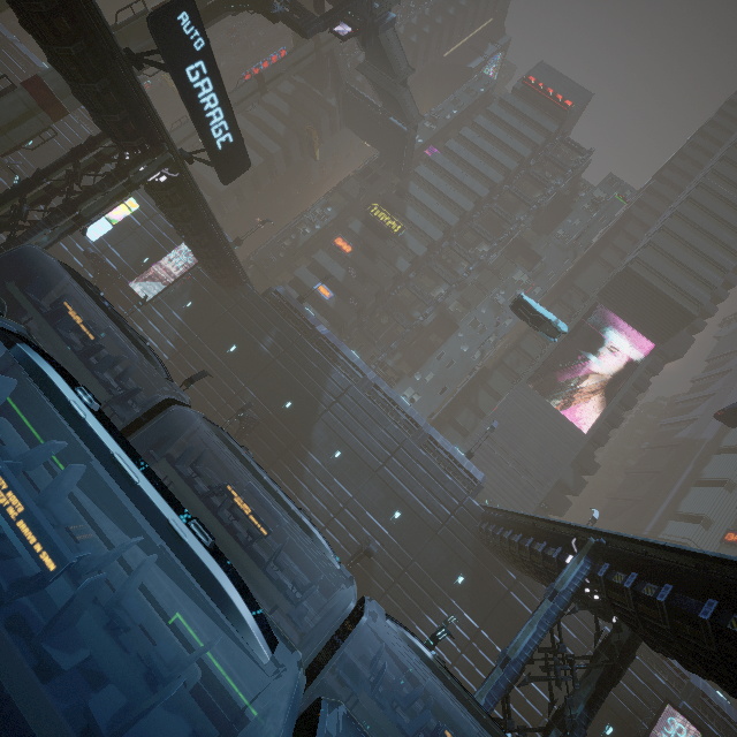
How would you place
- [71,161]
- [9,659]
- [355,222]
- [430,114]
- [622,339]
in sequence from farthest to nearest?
[622,339] > [430,114] > [355,222] > [71,161] > [9,659]

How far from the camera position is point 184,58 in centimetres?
1448

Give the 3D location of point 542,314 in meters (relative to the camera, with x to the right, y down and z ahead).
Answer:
(12.81, -3.93, 27.06)

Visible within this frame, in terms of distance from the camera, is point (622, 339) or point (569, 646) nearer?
point (569, 646)

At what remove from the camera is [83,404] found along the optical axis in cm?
549

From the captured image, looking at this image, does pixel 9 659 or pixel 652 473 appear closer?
pixel 9 659

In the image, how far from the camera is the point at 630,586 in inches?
444

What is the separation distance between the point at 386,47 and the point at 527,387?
115ft

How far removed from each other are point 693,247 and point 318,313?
4475 cm

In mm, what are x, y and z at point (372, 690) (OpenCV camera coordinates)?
(105, 8420, 9641)

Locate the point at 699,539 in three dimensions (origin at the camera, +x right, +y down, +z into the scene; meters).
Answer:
(40.35, 20.84, 44.91)

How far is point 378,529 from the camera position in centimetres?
2634

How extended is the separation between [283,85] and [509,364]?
5116 cm

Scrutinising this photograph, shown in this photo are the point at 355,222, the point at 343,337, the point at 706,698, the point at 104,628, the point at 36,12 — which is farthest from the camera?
the point at 355,222

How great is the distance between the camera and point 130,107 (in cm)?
1633

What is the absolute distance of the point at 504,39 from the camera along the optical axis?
63281mm

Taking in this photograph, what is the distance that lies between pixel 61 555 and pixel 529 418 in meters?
41.8

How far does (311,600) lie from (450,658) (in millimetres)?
10205

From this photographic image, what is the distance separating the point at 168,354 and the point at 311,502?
16.5 m

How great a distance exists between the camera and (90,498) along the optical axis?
10305 mm

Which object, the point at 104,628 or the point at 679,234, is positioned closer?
the point at 104,628

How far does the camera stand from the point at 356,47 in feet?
174

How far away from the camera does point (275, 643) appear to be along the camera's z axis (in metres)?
4.93
